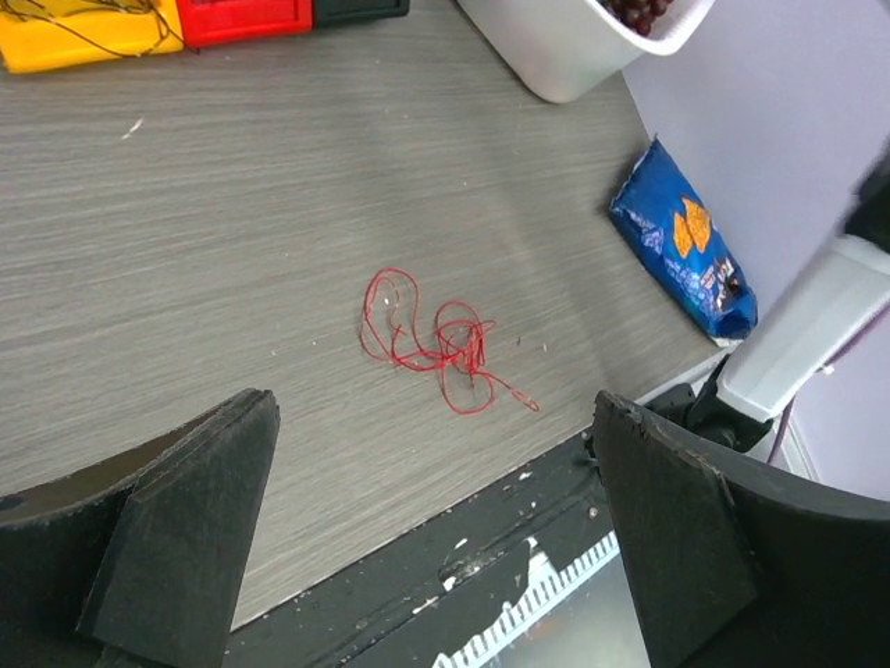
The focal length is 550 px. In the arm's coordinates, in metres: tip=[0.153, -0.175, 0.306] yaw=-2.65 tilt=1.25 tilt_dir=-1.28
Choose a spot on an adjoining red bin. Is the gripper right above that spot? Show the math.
Adjoining red bin: at (212, 21)
Going straight down, the gripper lands at: (229, 472)
Error right in the image ≈ -0.062 m
Error up in the image ≈ 0.342 m
Image right, in the arm's axes = (cos(yaw), sin(yaw)) = (cos(-2.65), sin(-2.65)) = (-0.882, -0.472)
Image up, in the arm's axes = (-sin(yaw), cos(yaw)) = (0.472, -0.882)
Move = error right × image right + error up × image up = -0.062 × (-0.882, -0.472) + 0.342 × (0.472, -0.882) = (0.216, -0.272) m
Goal = tip + move = (0.153, -0.175) + (0.216, -0.272) = (0.369, -0.447) m
Length of the move = √(0.216² + (-0.272)²) = 0.347 m
Lined up (within 0.02 m)? 0.347 ≥ 0.02, so no
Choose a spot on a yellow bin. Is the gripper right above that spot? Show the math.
Yellow bin: at (45, 34)
Going straight down, the gripper lands at: (229, 472)
Error right in the image ≈ -0.158 m
Error up in the image ≈ 0.275 m
Image right, in the arm's axes = (cos(yaw), sin(yaw)) = (cos(-2.65), sin(-2.65)) = (-0.882, -0.472)
Image up, in the arm's axes = (-sin(yaw), cos(yaw)) = (0.472, -0.882)
Move = error right × image right + error up × image up = -0.158 × (-0.882, -0.472) + 0.275 × (0.472, -0.882) = (0.269, -0.168) m
Goal = tip + move = (0.153, -0.175) + (0.269, -0.168) = (0.422, -0.343) m
Length of the move = √(0.269² + (-0.168)²) = 0.317 m
Lined up (within 0.02 m)? 0.317 ≥ 0.02, so no
